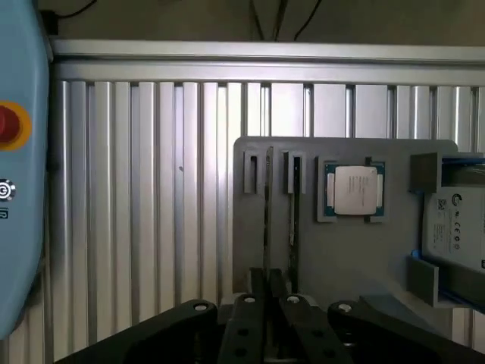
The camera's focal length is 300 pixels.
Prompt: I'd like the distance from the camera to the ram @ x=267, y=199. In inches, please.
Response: 10.5 in.

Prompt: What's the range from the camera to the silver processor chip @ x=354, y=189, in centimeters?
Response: 25.6 cm.

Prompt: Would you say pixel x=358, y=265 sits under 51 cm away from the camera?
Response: Yes.

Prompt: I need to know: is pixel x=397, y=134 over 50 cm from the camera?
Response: No.

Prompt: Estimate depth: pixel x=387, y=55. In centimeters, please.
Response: 27.7 cm.

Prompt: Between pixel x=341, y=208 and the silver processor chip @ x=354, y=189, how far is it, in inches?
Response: 0.7 in.

